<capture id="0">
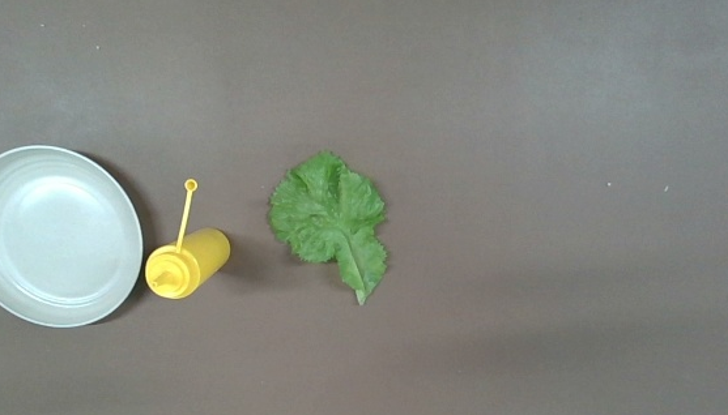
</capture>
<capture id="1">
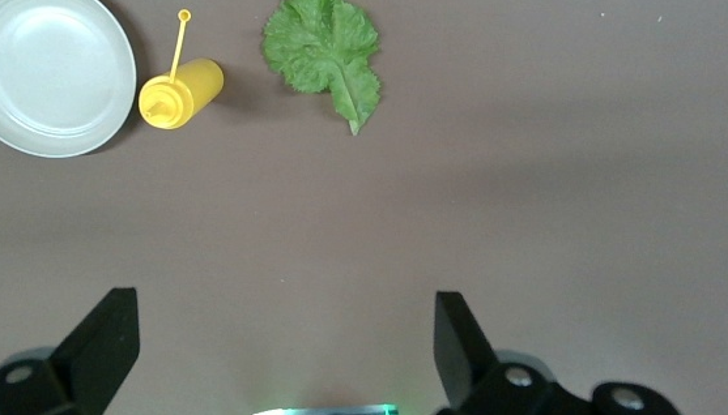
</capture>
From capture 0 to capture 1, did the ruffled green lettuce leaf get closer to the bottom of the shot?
No

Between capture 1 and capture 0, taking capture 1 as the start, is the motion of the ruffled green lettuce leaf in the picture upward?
No

